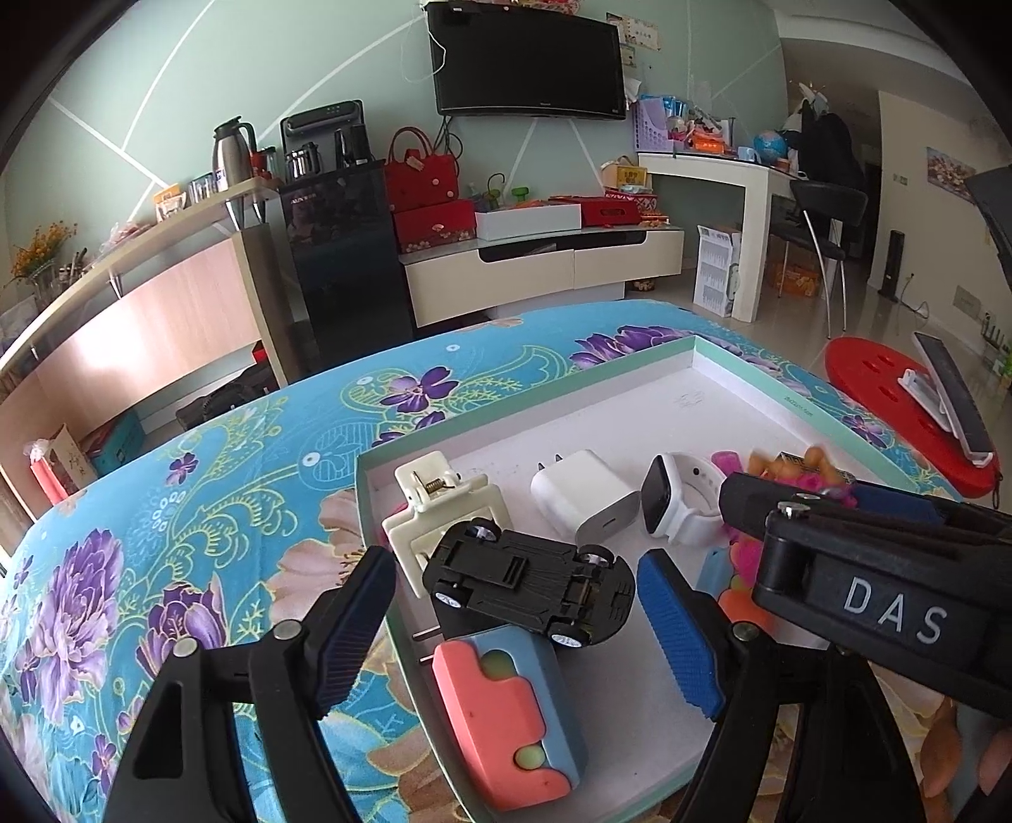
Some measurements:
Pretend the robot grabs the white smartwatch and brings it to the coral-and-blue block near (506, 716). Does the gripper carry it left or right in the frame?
left
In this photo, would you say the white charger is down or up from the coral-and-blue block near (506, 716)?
up
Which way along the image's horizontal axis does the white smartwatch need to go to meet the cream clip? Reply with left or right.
left
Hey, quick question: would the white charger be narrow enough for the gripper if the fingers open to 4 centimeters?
Nope.
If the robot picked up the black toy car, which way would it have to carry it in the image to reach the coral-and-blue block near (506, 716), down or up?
down
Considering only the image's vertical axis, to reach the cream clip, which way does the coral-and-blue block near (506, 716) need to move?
up
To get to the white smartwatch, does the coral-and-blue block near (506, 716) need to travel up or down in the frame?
up
